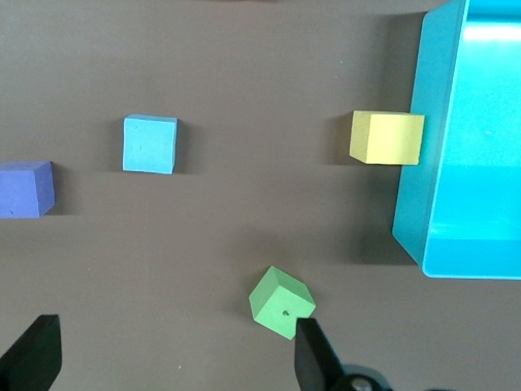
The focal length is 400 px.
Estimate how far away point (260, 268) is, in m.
0.572
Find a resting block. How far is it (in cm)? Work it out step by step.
Pixel: (280, 300)
Edge pixels: (267, 327), (296, 279)
Apparent size = sqrt((296 - 267)^2 + (327 - 279)^2) = 56 px
True size ≈ 7.6 cm
Depth = focal length * true size / apparent size = 400 * 7.6 / 56 = 54.3 cm
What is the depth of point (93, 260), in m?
0.567
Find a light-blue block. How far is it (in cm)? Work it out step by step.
Pixel: (149, 135)
Edge pixels: (147, 171), (151, 116)
Apparent size = sqrt((151 - 147)^2 + (171 - 116)^2) = 55 px
True size ≈ 6.6 cm
Depth = focal length * true size / apparent size = 400 * 6.6 / 55 = 48.0 cm
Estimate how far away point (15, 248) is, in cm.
56.1
